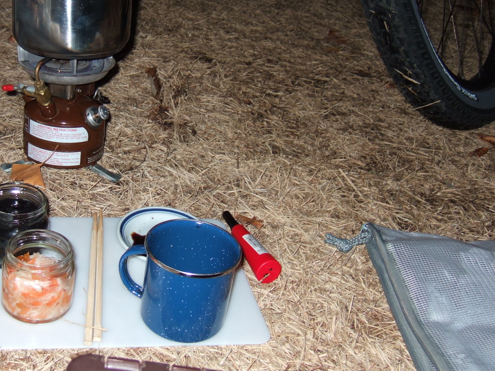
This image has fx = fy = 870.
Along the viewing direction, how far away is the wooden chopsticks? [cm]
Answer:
85.5
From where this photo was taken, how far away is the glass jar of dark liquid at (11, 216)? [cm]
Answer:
85.4
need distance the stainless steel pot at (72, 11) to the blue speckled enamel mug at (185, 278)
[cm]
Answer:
32.5
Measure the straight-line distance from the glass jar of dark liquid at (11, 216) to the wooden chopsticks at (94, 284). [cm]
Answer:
10.5
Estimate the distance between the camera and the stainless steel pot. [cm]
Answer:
92.3
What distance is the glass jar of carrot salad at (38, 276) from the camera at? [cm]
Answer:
80.0
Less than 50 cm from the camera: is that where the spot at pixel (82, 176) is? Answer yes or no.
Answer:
no
